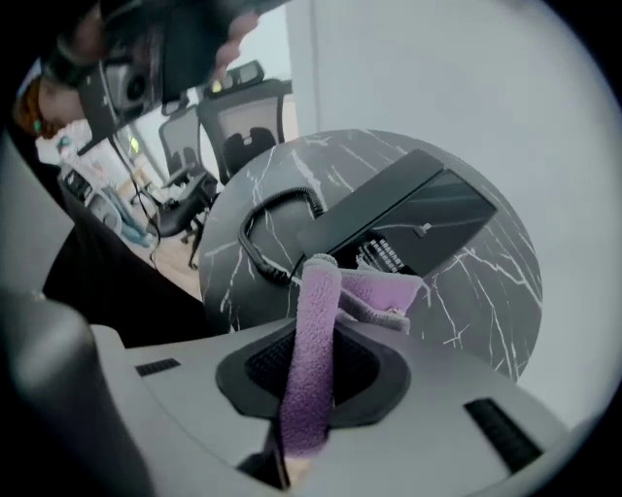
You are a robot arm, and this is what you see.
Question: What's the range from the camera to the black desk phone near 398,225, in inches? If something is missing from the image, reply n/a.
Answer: 5.1 inches

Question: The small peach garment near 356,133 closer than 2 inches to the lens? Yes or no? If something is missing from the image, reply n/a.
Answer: n/a

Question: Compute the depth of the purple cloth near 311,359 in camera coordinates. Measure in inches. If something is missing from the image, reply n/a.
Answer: 3.0 inches

